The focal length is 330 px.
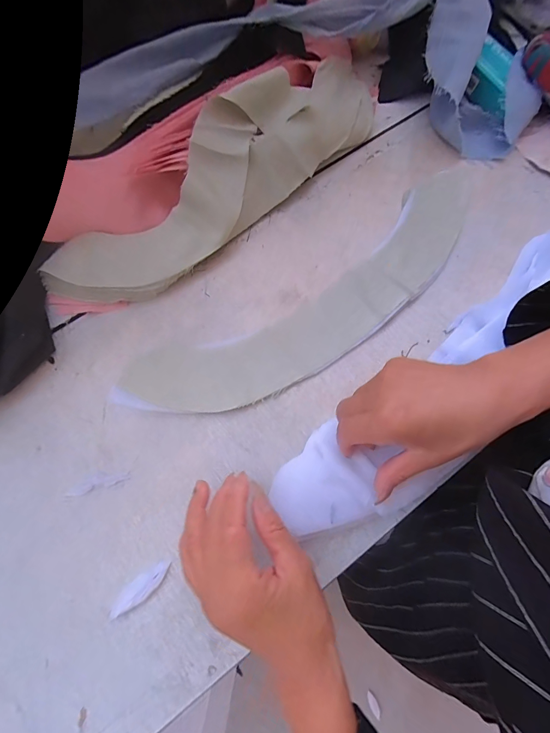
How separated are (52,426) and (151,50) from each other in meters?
0.389

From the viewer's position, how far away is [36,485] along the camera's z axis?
29.9cm

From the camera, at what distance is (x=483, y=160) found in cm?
39.7

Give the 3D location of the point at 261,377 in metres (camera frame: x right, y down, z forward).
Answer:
(-0.013, 0.010, 0.322)

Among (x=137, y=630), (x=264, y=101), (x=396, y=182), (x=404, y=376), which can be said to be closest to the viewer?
(x=404, y=376)

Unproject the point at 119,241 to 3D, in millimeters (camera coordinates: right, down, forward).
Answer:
(-159, -128, 342)

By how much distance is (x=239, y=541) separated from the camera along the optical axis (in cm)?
21.3

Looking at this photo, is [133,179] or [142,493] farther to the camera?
[133,179]

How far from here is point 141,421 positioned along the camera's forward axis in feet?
1.019

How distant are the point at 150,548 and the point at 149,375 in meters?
0.151

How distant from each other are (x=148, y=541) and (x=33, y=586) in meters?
0.099

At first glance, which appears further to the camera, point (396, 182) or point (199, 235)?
point (396, 182)

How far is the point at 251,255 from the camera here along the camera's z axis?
0.363 meters

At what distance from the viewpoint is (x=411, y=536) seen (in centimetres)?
34.3

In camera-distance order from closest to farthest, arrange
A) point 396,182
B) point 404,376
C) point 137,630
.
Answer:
point 404,376 → point 137,630 → point 396,182

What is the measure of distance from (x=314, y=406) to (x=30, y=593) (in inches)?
11.27

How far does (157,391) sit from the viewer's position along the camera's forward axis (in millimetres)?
315

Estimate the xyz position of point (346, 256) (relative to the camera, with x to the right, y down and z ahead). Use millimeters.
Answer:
(78, -120, 362)

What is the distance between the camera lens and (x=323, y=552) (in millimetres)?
290

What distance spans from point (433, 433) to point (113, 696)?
0.316m

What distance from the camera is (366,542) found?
292 millimetres

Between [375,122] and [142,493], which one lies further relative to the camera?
[375,122]

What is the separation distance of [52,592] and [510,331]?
0.458m
